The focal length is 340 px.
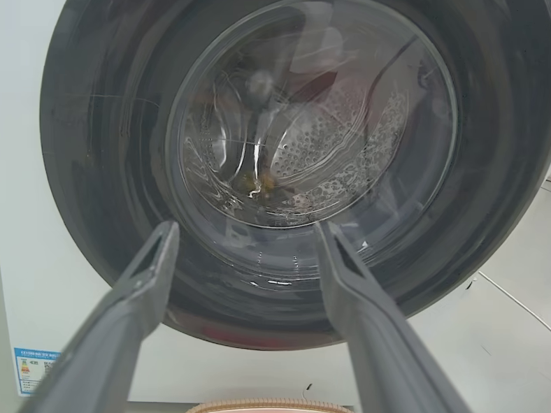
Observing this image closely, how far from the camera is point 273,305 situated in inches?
16.62

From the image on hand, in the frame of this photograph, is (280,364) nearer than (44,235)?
No

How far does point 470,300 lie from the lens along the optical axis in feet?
4.130

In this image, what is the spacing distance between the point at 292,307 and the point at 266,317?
36 mm

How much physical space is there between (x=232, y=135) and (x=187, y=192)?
0.080 meters

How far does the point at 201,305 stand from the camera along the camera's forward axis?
0.397 meters

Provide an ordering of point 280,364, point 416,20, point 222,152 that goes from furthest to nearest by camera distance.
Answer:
1. point 280,364
2. point 222,152
3. point 416,20

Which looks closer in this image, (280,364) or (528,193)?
(528,193)

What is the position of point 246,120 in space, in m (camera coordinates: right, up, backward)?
(-0.031, 0.090, -0.361)

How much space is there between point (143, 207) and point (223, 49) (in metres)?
0.171

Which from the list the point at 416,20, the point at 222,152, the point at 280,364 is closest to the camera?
the point at 416,20

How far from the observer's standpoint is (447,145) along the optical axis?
384mm

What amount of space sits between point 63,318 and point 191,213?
227 mm

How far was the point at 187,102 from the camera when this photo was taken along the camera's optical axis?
12.21 inches

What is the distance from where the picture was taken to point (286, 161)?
39.9cm

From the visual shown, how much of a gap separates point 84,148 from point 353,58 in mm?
260

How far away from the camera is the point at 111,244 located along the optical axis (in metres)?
0.343

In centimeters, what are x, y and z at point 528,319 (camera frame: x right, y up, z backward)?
(91.5, -41.1, -126.8)

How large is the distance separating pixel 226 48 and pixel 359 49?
0.123m

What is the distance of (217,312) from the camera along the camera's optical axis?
15.94 inches

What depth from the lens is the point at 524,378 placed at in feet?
3.226

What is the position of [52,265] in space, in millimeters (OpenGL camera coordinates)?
(-256, -67, -364)

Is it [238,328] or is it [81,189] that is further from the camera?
[238,328]
